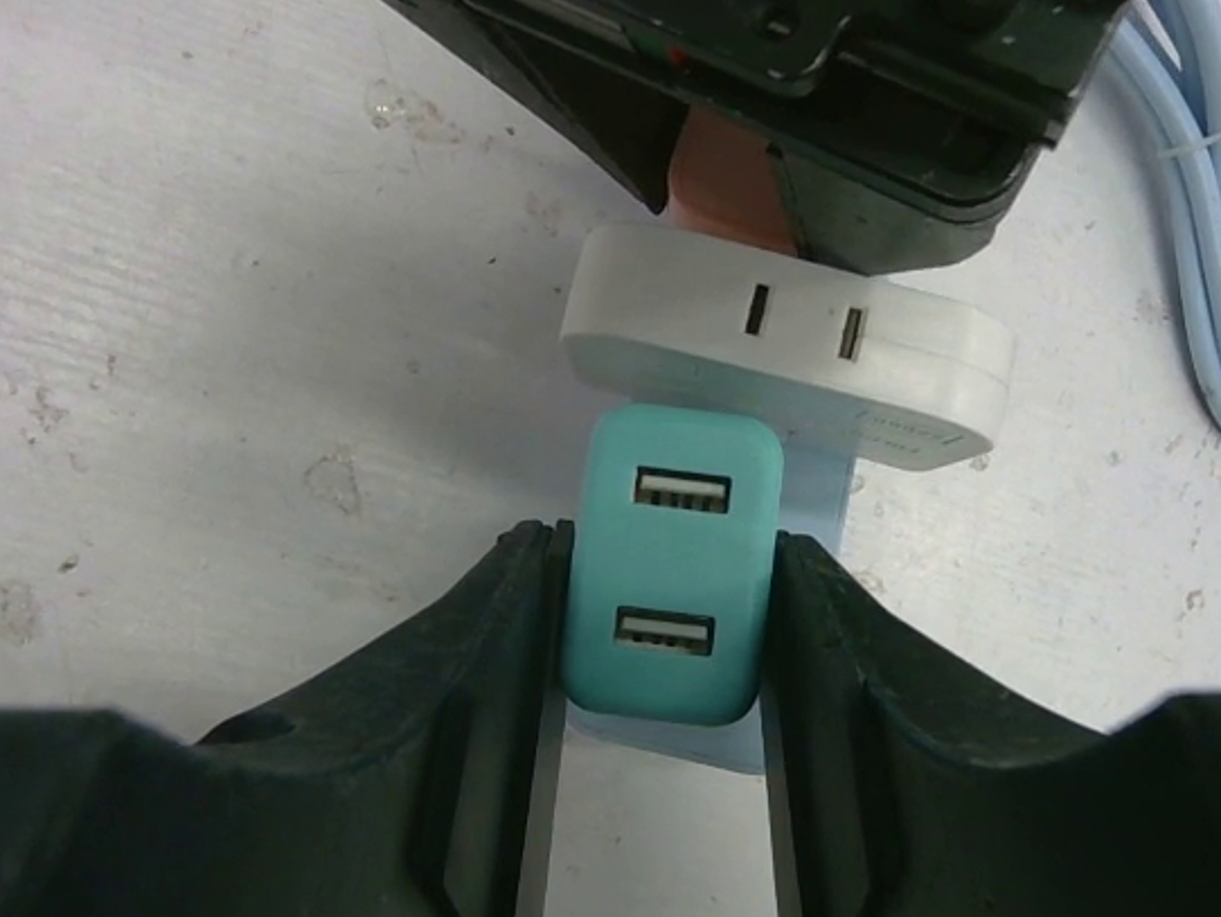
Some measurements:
- real length of the teal plug at x=672, y=562: 4.0 cm
- the teal plug at x=672, y=562 - width: 2.6 cm
- depth at the teal plug at x=672, y=562: 12.6 cm
- real distance the teal plug at x=672, y=562 to the white adapter at x=713, y=325: 3.3 cm
